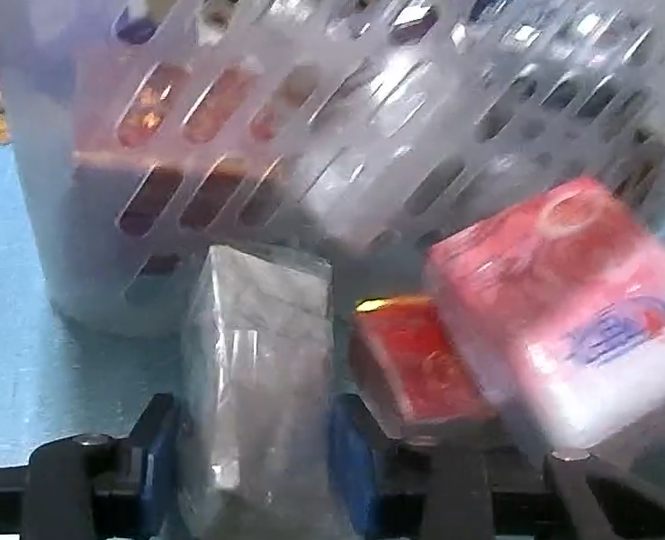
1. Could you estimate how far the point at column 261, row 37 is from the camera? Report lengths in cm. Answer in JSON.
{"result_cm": 15.0}
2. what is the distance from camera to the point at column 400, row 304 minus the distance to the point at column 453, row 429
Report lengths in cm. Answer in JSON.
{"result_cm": 2.6}
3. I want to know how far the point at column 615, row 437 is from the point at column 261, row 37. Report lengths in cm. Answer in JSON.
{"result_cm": 11.8}
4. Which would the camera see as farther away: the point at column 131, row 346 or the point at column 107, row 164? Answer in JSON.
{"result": "point at column 131, row 346"}
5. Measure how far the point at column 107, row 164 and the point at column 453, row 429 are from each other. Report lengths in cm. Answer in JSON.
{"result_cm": 10.8}
